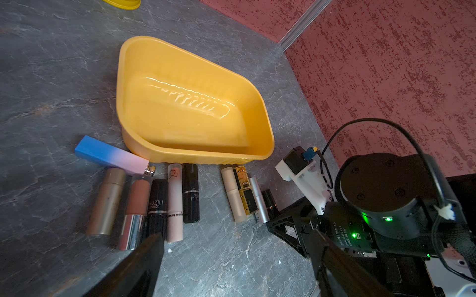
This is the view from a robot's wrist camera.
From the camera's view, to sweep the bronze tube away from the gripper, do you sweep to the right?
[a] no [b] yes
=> [a] no
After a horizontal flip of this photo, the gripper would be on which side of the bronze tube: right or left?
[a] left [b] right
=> [a] left
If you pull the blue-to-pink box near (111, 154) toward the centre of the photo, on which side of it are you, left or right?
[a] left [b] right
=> [b] right
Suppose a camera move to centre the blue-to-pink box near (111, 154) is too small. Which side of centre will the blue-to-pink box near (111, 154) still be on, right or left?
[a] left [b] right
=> [a] left
